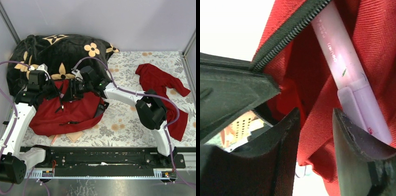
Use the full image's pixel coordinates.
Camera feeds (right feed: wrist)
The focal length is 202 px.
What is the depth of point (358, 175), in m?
0.06
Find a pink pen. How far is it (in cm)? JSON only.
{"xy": [337, 52], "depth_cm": 12.2}
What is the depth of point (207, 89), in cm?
10.7
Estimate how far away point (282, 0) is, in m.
0.09
